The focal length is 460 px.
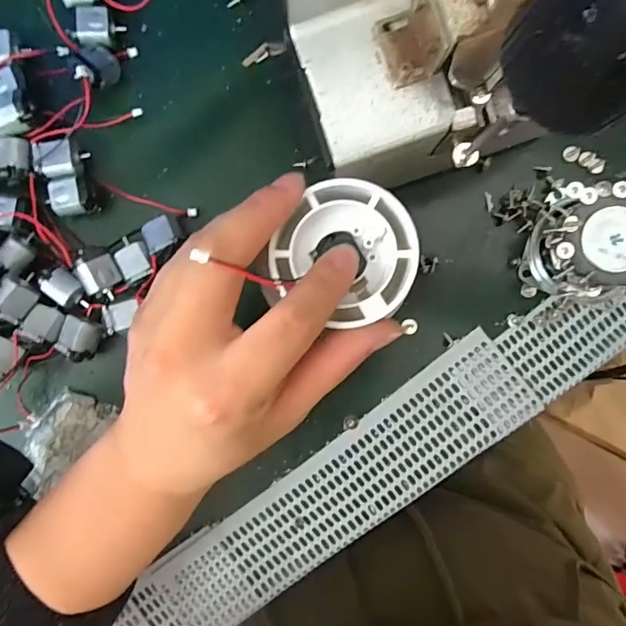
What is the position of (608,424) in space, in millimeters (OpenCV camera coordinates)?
(498, 190, 802)

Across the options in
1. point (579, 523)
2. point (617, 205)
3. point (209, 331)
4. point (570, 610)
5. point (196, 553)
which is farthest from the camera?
point (579, 523)

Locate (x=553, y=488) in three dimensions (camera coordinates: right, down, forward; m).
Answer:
(0.189, 0.139, 0.370)

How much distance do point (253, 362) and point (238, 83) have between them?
20.2 cm

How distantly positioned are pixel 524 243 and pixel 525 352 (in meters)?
0.058

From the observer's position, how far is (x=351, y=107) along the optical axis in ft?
0.573

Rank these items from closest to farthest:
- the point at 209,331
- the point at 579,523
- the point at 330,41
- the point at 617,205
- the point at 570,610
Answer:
the point at 209,331 → the point at 330,41 → the point at 617,205 → the point at 570,610 → the point at 579,523

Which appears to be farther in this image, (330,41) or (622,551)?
(622,551)

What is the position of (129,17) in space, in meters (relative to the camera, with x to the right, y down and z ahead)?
(-0.100, -0.159, 0.247)

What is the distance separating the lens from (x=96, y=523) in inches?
7.19

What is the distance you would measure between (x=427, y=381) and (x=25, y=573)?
208 millimetres

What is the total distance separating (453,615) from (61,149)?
341mm

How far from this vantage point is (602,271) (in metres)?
0.225

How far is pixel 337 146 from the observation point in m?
0.175

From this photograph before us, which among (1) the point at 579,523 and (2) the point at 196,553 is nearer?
(2) the point at 196,553

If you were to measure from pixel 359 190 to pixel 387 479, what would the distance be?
0.160 m

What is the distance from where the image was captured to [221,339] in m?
0.151

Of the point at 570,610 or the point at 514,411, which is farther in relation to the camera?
the point at 570,610

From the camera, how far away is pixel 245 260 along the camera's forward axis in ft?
0.506

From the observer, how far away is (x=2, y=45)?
0.764 feet

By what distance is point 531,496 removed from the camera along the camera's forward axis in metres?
0.368

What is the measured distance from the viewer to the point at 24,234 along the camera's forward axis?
9.38 inches

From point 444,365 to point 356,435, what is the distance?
0.061m
